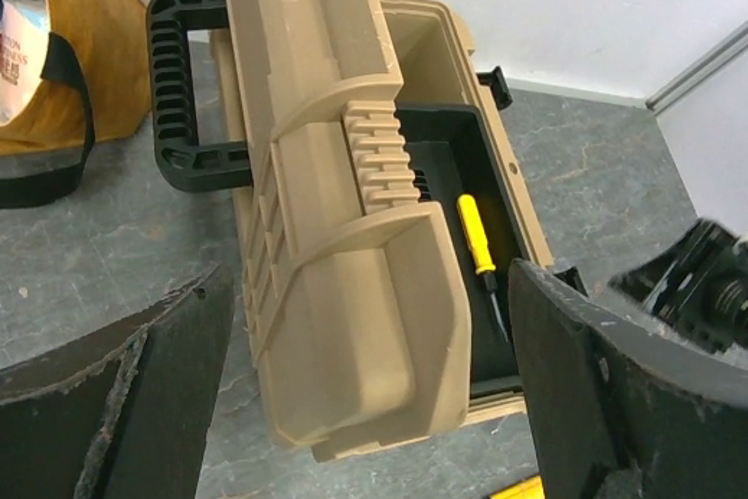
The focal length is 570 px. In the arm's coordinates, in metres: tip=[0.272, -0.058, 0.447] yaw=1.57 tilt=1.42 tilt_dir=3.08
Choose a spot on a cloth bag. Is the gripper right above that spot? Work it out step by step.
Cloth bag: at (85, 52)
Going straight down, the gripper lands at: (312, 338)
Offset right in the picture ≈ -0.144 m
Offset up in the picture ≈ 0.256 m
Picture right, in the arm's axes = (cos(yaw), sin(yaw)) = (cos(1.57), sin(1.57)) = (0.001, 1.000)
Picture up, in the arm's axes = (-sin(yaw), cos(yaw)) = (-1.000, 0.001)
Move = offset right × picture right + offset up × picture up = -0.144 × (0.001, 1.000) + 0.256 × (-1.000, 0.001) = (-0.256, -0.144) m
Goal = tip + move = (0.272, -0.058) + (-0.256, -0.144) = (0.016, -0.202) m
Length of the move = √((-0.256)² + (-0.144)²) = 0.294 m
Lined up (within 0.02 m)? 0.294 ≥ 0.02, so no
